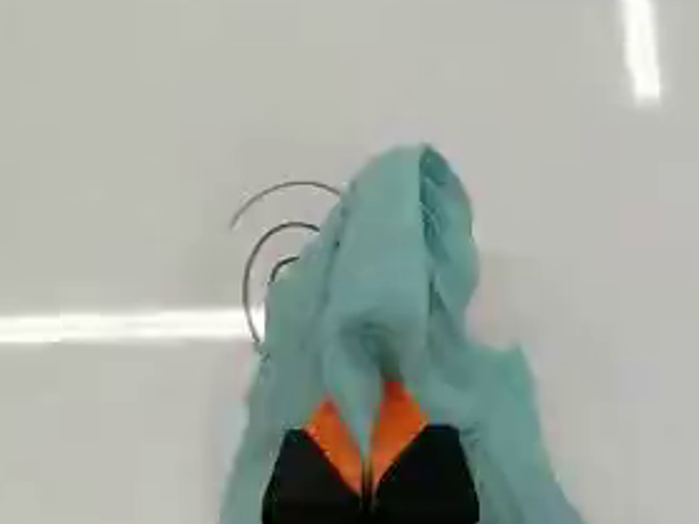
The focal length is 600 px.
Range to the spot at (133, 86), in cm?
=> 33.8
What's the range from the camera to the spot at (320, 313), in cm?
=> 19.7
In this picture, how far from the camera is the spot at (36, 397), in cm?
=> 29.4
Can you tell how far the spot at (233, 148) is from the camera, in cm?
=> 32.8
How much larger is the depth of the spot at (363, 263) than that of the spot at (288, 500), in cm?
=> 6.2
